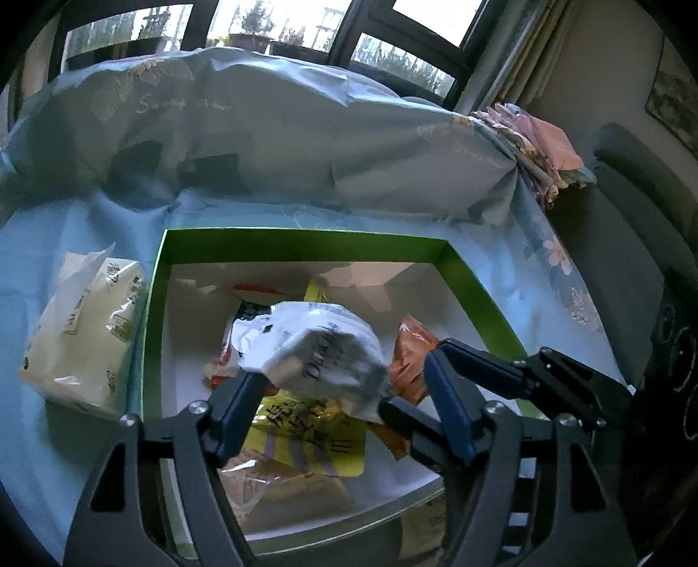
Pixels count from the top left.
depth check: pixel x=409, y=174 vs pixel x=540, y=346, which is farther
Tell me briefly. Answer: Pixel x=409, y=174, I'd say.
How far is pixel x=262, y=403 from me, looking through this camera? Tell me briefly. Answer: It's about 0.134 m away.
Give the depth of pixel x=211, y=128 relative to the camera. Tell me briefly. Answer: Approximately 0.296 m.
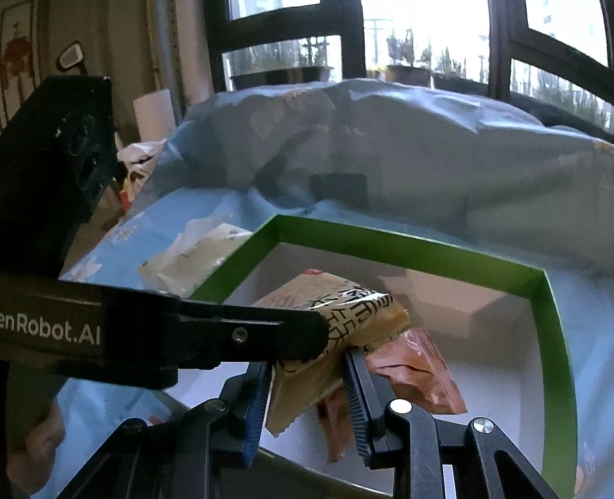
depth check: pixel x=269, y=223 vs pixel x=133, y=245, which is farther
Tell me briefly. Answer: Pixel x=133, y=245, I'd say.
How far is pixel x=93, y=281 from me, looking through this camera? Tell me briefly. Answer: It's about 0.324 m away.
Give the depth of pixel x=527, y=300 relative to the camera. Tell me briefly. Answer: Approximately 0.201 m.
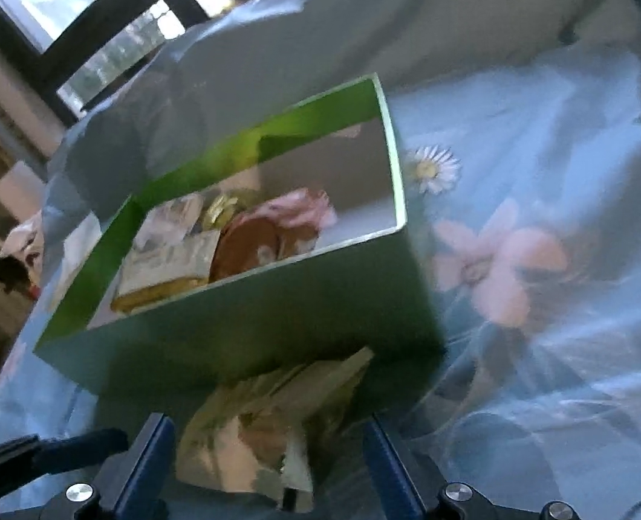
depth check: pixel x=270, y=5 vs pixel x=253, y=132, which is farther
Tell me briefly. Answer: Pixel x=270, y=5, I'd say.
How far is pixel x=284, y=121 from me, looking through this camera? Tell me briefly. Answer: It's about 0.296 m away.
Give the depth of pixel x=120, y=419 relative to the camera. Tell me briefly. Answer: Approximately 0.220 m.
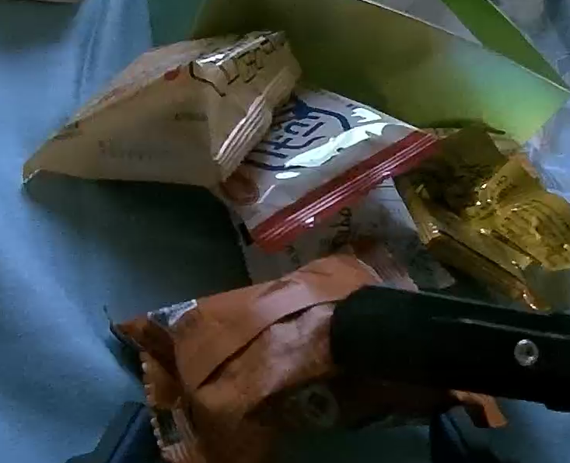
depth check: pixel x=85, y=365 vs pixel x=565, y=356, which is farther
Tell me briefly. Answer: Pixel x=85, y=365, I'd say.
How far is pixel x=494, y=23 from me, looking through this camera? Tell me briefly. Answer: It's about 0.350 m away.
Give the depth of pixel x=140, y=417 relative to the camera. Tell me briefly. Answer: Approximately 0.104 m.
